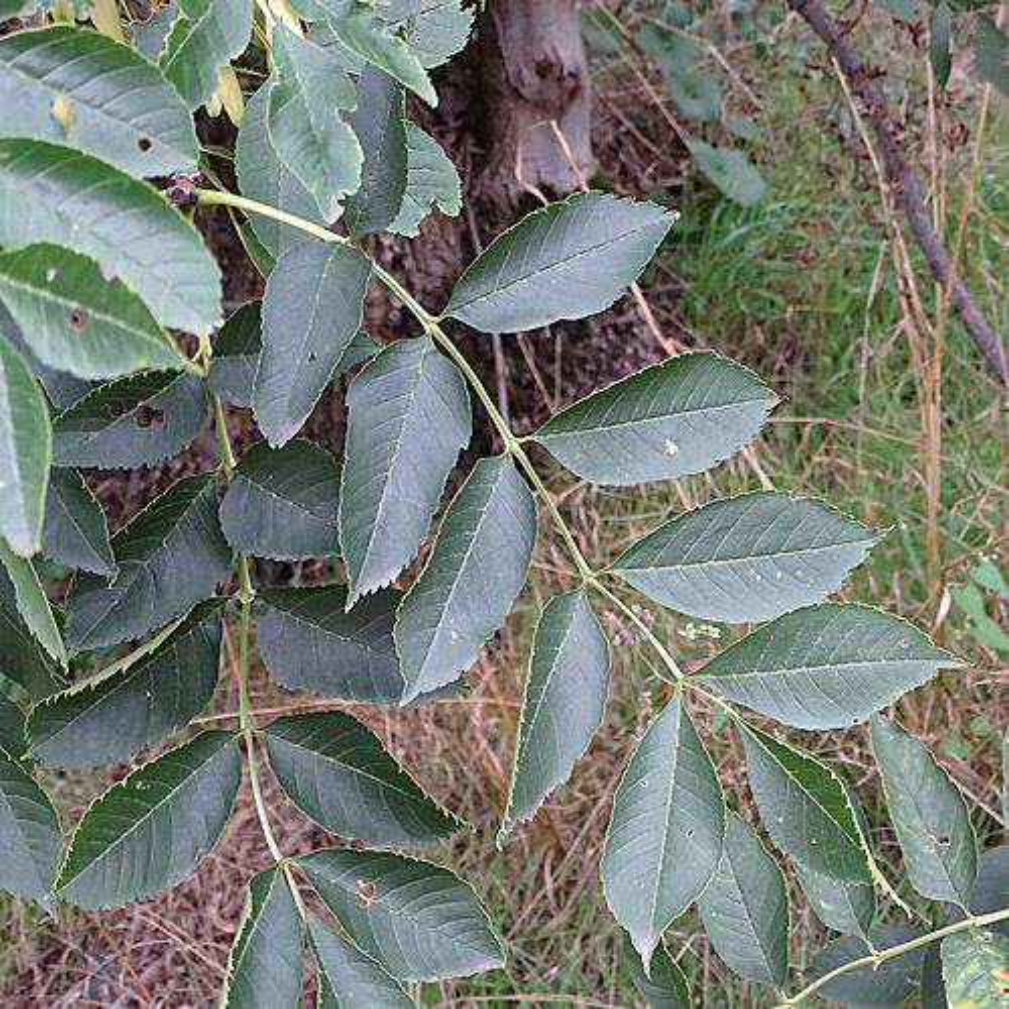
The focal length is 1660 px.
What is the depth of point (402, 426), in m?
0.443
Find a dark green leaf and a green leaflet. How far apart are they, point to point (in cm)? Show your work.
Dark green leaf: at (662, 830), depth: about 43.8 cm
Green leaflet: at (747, 557), depth: about 46.1 cm
Gap across the image: about 7.6 cm
Depth gap = 46.1 - 43.8 = 2.3 cm
Distance = sqrt(gap across the image^2 + depth gap^2) = sqrt(7.6^2 + 2.3^2) = 7.9 cm
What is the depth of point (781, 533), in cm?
45.9
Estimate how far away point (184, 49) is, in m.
0.410
